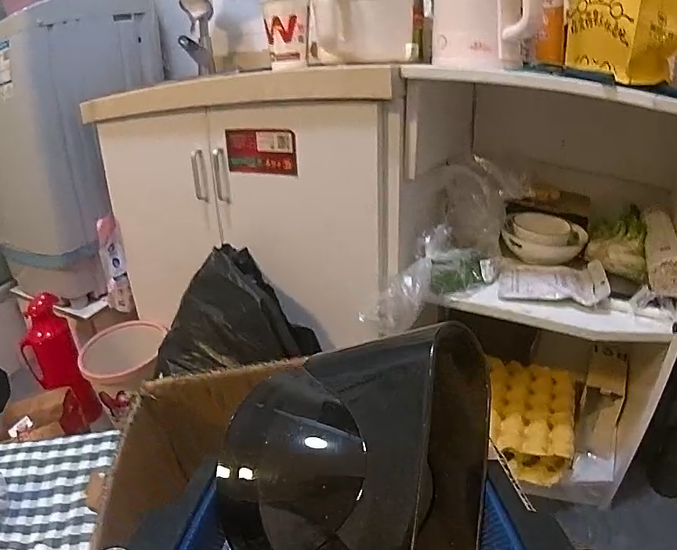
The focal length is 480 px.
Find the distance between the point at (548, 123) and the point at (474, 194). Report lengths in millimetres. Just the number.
293
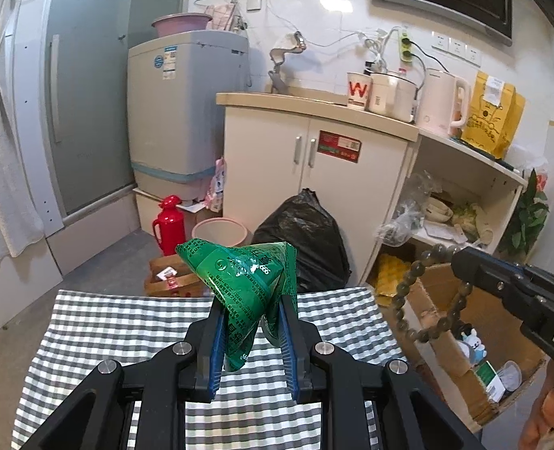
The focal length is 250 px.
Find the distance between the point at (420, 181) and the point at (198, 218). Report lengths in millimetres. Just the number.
963
